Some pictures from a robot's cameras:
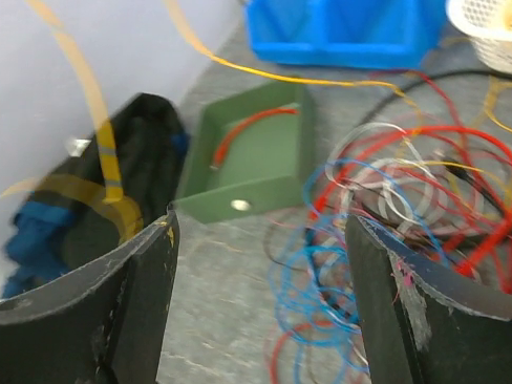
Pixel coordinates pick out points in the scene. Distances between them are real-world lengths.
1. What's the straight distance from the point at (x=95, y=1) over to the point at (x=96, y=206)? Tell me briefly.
It's about 39.6 centimeters.
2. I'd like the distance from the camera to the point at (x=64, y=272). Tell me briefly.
The camera is 63.9 centimeters from the point at (x=64, y=272).
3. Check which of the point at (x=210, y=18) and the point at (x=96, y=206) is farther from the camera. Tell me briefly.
The point at (x=210, y=18) sits farther back.
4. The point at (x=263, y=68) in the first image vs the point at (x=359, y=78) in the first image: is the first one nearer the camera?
no
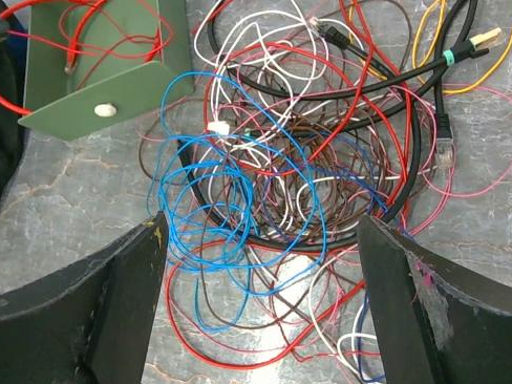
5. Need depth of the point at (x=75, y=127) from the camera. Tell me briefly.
Roughly 46.4 centimeters from the viewpoint.
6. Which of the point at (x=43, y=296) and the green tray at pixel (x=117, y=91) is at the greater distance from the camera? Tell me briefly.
That's the green tray at pixel (x=117, y=91).
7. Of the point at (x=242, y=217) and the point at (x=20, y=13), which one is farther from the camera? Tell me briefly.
It would be the point at (x=20, y=13).
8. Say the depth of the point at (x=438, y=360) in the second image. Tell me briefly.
Roughly 8.2 centimeters from the viewpoint.
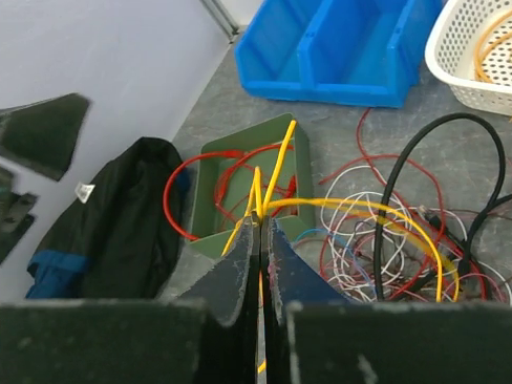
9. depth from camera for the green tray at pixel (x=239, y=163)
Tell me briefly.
The depth is 73.0 centimeters.
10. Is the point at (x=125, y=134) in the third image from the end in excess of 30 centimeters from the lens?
yes
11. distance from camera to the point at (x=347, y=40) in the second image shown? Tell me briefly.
It's roughly 35.7 centimeters from the lens.
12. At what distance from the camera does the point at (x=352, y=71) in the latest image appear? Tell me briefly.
Close to 70.1 centimeters.
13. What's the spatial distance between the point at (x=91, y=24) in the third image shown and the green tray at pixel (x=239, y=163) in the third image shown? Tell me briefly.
That's roughly 39.7 centimeters.
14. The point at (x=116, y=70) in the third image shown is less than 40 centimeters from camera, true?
no
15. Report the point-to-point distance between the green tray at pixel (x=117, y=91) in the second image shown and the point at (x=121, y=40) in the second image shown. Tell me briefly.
I get 12.1 centimeters.
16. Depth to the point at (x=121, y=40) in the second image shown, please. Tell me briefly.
It's roughly 49.4 centimeters from the lens.
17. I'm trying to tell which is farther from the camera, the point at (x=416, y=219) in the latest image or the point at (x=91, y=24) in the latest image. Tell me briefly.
The point at (x=91, y=24) in the latest image is farther.
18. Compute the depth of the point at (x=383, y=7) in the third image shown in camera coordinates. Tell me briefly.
That's 71.8 centimeters.
